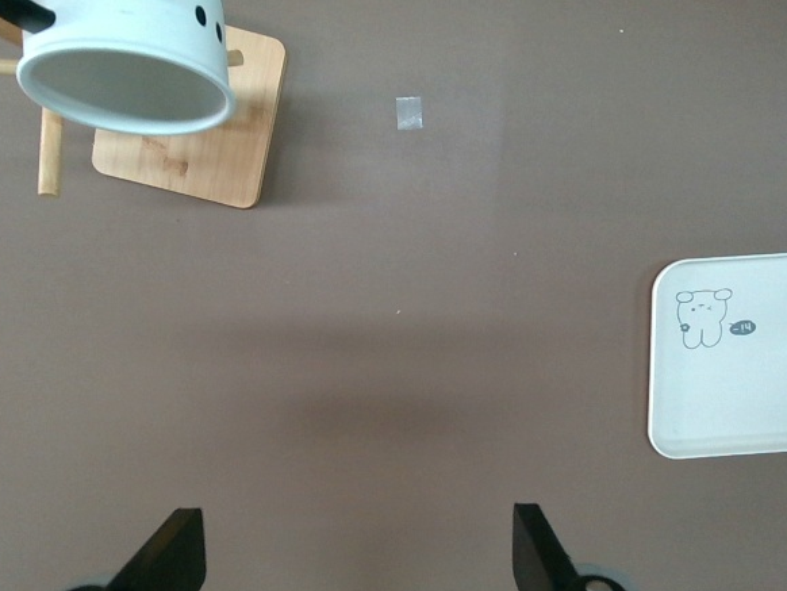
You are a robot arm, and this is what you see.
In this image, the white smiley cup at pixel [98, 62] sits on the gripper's left.
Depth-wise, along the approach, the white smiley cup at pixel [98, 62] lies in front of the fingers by 108 mm.
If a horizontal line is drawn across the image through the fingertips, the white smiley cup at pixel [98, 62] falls above it.
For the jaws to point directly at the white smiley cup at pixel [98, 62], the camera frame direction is up.
